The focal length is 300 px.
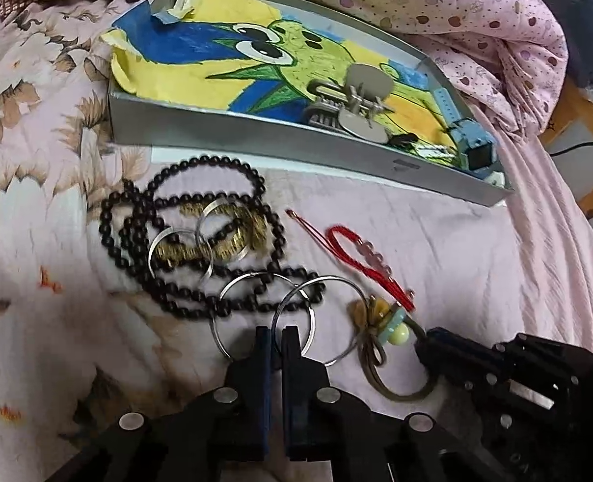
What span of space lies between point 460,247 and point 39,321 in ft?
0.84

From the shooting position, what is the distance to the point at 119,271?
108 millimetres

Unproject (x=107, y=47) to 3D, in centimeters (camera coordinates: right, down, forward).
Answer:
(-13.2, -14.5, 15.4)

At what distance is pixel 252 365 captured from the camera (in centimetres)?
9.5

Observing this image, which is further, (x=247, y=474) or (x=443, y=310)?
(x=443, y=310)

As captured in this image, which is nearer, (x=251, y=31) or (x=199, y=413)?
(x=199, y=413)

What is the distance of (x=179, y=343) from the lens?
0.10 metres

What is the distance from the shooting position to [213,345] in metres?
0.11

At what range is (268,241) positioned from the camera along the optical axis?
0.14 metres

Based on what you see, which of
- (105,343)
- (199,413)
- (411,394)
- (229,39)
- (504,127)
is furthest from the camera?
(504,127)

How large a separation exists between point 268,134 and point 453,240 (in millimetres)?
151

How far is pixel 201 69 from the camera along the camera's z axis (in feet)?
0.63

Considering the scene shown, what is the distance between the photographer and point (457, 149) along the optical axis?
0.25 meters

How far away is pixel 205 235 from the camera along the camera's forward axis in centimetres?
13.3

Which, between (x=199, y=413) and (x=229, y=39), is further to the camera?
(x=229, y=39)

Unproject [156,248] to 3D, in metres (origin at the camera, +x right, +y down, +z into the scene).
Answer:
(-0.060, 0.003, 0.120)

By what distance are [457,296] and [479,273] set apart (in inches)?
1.63

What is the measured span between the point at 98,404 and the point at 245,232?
0.10 m

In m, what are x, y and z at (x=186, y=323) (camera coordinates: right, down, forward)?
(-0.043, 0.032, 0.109)

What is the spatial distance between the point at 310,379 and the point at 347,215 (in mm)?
105

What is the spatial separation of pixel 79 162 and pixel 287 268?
0.12 meters

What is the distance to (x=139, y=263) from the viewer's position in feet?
0.37

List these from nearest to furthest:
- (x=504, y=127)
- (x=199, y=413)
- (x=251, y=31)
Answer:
1. (x=199, y=413)
2. (x=251, y=31)
3. (x=504, y=127)
